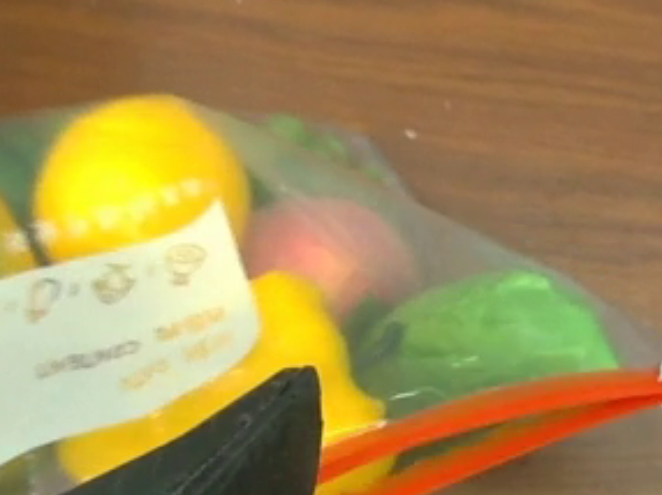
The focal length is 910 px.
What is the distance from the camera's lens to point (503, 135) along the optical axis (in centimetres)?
40.3

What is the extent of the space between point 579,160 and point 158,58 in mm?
197

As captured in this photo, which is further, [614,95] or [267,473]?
[614,95]

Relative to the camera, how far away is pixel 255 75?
0.430 meters

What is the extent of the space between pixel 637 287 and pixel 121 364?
227 millimetres

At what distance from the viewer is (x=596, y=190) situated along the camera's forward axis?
1.278 feet

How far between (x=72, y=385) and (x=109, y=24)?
252 millimetres

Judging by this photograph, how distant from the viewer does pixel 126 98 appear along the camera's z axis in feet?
1.433

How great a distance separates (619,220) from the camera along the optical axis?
38.4cm

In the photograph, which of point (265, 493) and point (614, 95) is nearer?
point (265, 493)

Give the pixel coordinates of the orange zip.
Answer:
(524, 401)

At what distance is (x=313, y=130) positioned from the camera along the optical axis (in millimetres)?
418

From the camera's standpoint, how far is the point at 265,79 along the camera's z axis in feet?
1.406

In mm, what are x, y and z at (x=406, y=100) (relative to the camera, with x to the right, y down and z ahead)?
(35, -66, 415)

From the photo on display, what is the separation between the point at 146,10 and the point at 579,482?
0.950 feet

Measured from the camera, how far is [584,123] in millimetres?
399

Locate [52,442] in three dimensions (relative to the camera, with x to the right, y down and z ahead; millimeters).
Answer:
(-66, 48, 234)
